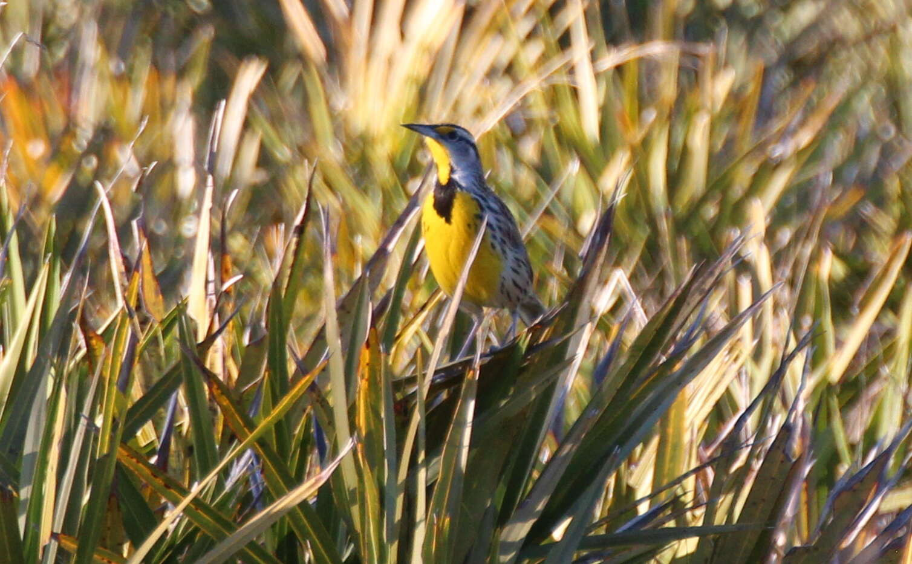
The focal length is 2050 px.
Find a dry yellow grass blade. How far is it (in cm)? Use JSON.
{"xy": [202, 239], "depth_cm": 142.8}
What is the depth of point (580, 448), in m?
1.278
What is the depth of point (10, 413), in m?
1.301
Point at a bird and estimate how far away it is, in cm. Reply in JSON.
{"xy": [464, 225], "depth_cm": 184.3}
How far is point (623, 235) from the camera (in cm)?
186.2
